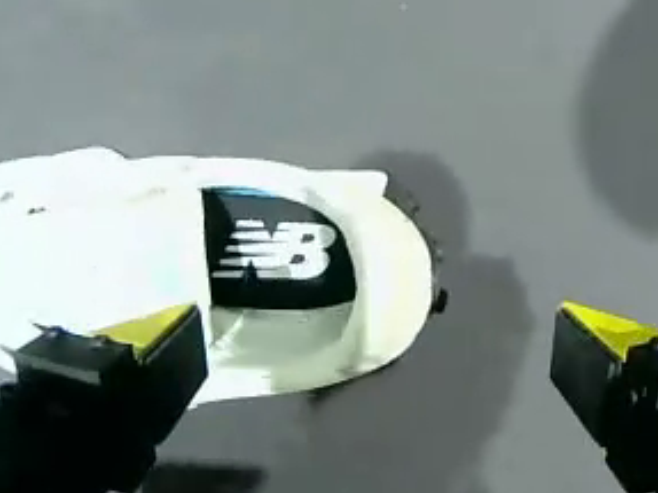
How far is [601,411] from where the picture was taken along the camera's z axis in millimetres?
85

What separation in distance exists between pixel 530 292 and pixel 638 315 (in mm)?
79

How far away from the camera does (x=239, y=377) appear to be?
182 mm

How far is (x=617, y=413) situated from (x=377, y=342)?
0.086m

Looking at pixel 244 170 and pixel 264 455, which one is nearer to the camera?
pixel 244 170

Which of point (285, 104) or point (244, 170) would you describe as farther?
point (285, 104)

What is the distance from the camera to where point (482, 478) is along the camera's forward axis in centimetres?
26.1

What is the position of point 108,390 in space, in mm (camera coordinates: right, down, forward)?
(-37, 26, 74)

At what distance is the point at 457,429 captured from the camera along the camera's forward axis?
0.260 metres

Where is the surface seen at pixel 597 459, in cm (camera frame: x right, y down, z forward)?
(16.3, 14.9, 26.0)

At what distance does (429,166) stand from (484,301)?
0.081 m

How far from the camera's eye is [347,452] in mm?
262

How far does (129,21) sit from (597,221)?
304 mm

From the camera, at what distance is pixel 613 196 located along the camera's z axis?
0.830 ft

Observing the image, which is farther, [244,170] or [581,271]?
[581,271]

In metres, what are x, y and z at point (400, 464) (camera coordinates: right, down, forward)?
(0.036, 0.129, 0.262)

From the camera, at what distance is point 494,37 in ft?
0.820

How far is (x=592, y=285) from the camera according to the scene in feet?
0.838

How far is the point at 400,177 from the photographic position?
0.254m

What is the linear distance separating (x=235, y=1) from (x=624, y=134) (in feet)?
0.819

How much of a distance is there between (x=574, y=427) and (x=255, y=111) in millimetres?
266
